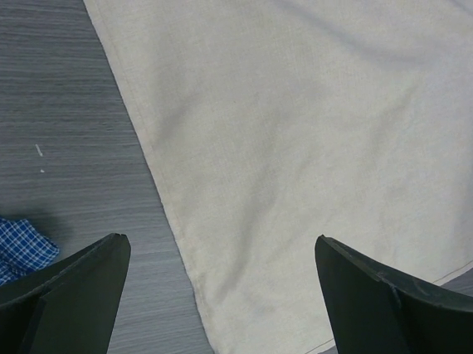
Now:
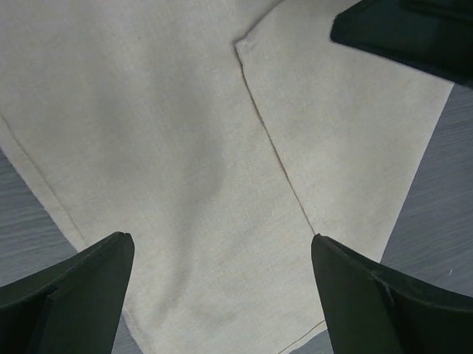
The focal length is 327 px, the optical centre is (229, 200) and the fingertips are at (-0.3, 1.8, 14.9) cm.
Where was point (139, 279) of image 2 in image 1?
[211, 262]
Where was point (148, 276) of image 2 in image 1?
[218, 262]
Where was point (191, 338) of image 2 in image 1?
[241, 319]
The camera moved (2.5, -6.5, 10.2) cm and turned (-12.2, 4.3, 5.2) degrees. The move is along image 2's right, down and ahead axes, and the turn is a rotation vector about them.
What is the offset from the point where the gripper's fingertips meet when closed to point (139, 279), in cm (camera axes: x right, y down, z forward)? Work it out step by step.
Match in image 1: (211, 262)
Lens distortion: small
With the camera's turn undone = (211, 262) rotated by (12.2, -4.3, -5.2) degrees = (189, 194)
Shift in y = 194 - 279 = -85 px
Pixels from centre = 194 - 200 = -6 px
Depth = (focal length * move down - pixels from centre * move ahead) / shift = (327 * (-6.5) - (-6) * 10.2) / (-85) = (-2125.5 - (-61.2)) / (-85) = -2064.3 / (-85) = 24.3 cm
Right of the camera = (x - centre x) * depth / focal length = (139 - 229) * 24.3 / 327 = -6.7 cm
Down from the camera = (y - centre y) * depth / focal length = (279 - 200) * 24.3 / 327 = 5.9 cm
From the fingertips = (right, down, depth) - fingertips = (-6.7, 5.9, 24.3) - (-0.3, 1.8, 14.9) = (-6.4, 4.1, 9.4) cm
Between the fingers? no
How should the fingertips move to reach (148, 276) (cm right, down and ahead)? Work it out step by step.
Match in image 1: (218, 262)
Lens distortion: small
With the camera's turn undone = (218, 262) rotated by (12.2, -4.3, -5.2) degrees = (196, 194)
Shift in y = 194 - 276 = -82 px
Pixels from centre = 194 - 200 = -6 px
Depth = (focal length * move down - pixels from centre * move ahead) / shift = (327 * (-6.5) - (-6) * 10.2) / (-82) = (-2125.5 - (-61.2)) / (-82) = -2064.3 / (-82) = 25.2 cm
Right of the camera = (x - centre x) * depth / focal length = (148 - 229) * 25.2 / 327 = -6.2 cm
Down from the camera = (y - centre y) * depth / focal length = (276 - 200) * 25.2 / 327 = 5.9 cm
From the fingertips = (right, down, depth) - fingertips = (-6.2, 5.9, 25.2) - (-0.3, 1.8, 14.9) = (-5.9, 4.1, 10.3) cm
Between the fingers? no
